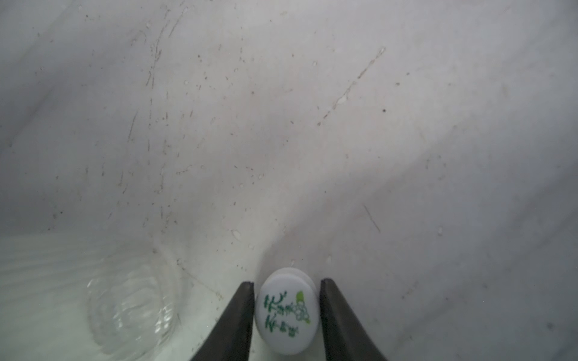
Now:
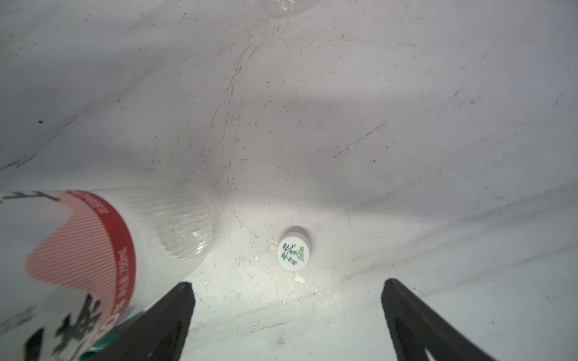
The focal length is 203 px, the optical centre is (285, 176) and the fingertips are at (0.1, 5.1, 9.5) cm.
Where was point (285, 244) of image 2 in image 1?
[267, 297]
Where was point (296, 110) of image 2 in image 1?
[245, 78]
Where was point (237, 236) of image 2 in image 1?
[188, 304]
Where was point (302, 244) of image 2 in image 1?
[300, 286]
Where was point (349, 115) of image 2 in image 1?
[325, 59]
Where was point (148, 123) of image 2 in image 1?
[47, 162]
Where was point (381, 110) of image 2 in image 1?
[370, 36]
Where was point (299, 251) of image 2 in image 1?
[297, 303]
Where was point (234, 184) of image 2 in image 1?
[173, 214]
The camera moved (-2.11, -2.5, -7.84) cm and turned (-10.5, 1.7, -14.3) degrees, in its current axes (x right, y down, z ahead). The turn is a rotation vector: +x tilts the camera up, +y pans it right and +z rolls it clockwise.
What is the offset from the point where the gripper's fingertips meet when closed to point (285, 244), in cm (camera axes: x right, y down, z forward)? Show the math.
In image 1: (267, 297)
Lens distortion: small
With the camera's turn undone = (267, 297) rotated by (10.5, -1.7, 14.3) degrees = (240, 244)
Shift in x = 240 − 285 = -45 px
Pixels from centre = 240 − 285 = -45 px
Depth = (focal length × move right − pixels from centre × move ahead) / shift = (203 × (-2.11) − (-45) × (-7.84)) / (-45) = (-428.33 − 352.8) / (-45) = -781.13 / (-45) = 17.4 cm
Right of the camera ≈ 0.0 cm
Down from the camera ≈ 5.5 cm
From the fingertips = (right, down, depth) − fingertips = (0.0, 5.5, 17.4) − (0.1, 5.1, 9.5) = (-0.1, 0.4, 7.9) cm
Between the fingers? no
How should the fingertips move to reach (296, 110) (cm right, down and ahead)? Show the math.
In image 1: (245, 78)
Lens distortion: small
With the camera's turn undone = (245, 78) rotated by (10.5, -1.7, 14.3) degrees = (267, 18)
Shift in y = 18 − 110 = -92 px
Pixels from centre = 18 − 176 = -158 px
Depth = (focal length × move down − pixels from centre × move ahead) / shift = (203 × (-2.5) − (-158) × (-7.84)) / (-92) = (-507.5 − 1238.72) / (-92) = -1746.22 / (-92) = 19.0 cm
Right of the camera ≈ 1.1 cm
Down from the camera ≈ -5.7 cm
From the fingertips = (right, down, depth) − fingertips = (1.1, -5.7, 19.0) − (0.1, 5.1, 9.5) = (1.0, -10.8, 9.5) cm
Between the fingers? no
